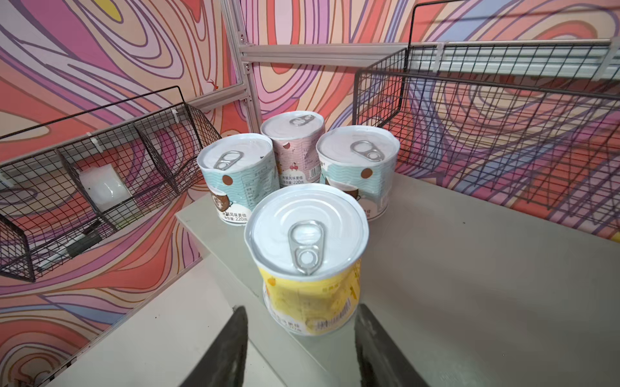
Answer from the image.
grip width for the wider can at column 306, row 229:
55 mm
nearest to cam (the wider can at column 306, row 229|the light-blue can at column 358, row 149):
the wider can
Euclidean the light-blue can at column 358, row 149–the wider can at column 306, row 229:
111 mm
